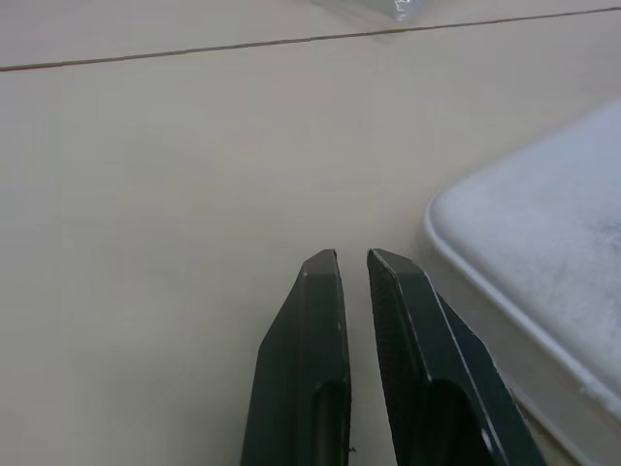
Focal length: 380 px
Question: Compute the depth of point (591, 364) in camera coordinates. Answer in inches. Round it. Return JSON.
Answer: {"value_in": 3}

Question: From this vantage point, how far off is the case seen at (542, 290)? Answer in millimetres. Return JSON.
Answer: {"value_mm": 85}

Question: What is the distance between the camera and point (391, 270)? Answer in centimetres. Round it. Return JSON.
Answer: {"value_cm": 8}

